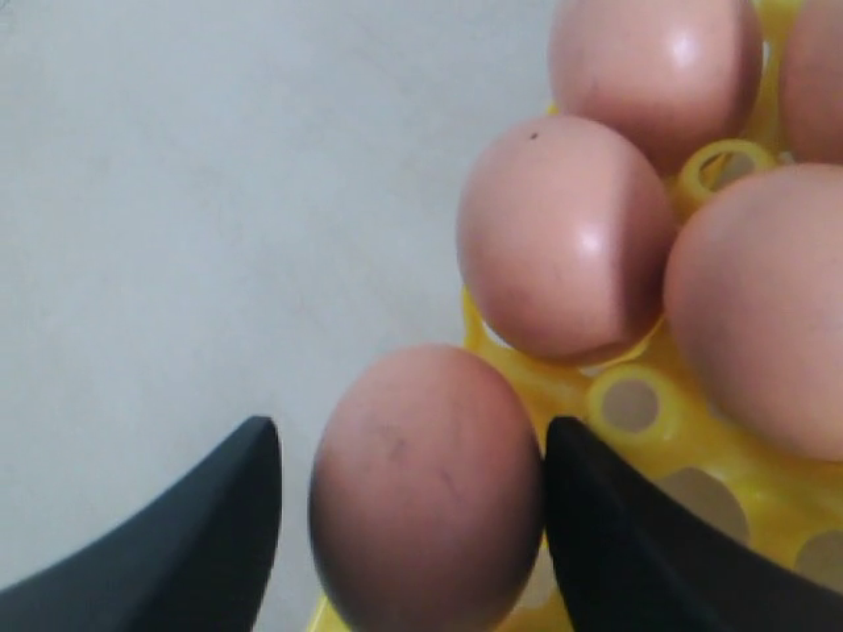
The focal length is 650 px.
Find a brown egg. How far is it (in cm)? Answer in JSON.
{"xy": [428, 519], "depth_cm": 9.7}
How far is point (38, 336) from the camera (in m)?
0.33
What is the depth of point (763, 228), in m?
0.10
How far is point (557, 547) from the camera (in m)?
0.11
